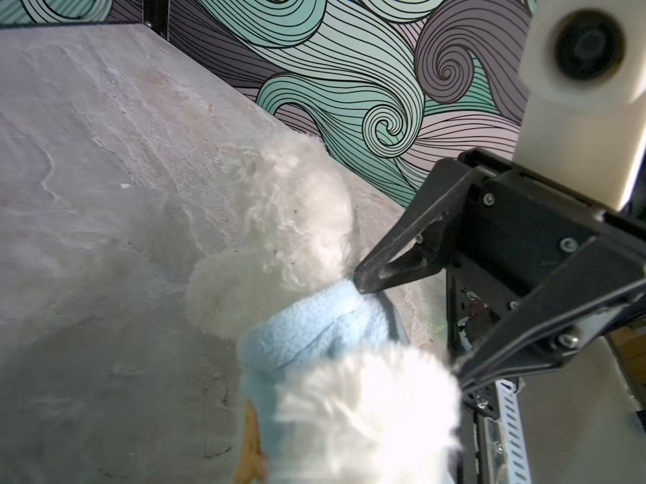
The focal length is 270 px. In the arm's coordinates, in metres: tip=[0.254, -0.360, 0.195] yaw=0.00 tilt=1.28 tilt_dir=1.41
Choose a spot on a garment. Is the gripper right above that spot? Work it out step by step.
Garment: pixel (313, 326)
Where the gripper would land: (249, 479)
Offset right in the picture ≈ -0.019 m, ignoring height (the point only appears right of the landing spot because of the viewpoint)
Offset up in the picture ≈ 0.024 m
Picture right, in the arm's axes = (cos(yaw), sin(yaw)) = (cos(0.00), sin(0.00)) = (1.000, 0.000)
Picture up, in the arm's axes = (-sin(yaw), cos(yaw)) = (0.000, 1.000)
Move = offset right * picture right + offset up * picture up = -0.019 * (1.000, 0.000) + 0.024 * (0.000, 1.000) = (-0.019, 0.024) m
New position = tip + move = (0.254, -0.360) + (-0.019, 0.024) = (0.235, -0.336) m
Length of the move = sqrt((-0.019)^2 + 0.024^2) = 0.031 m
Lined up (within 0.02 m)? 0.031 >= 0.02, so no
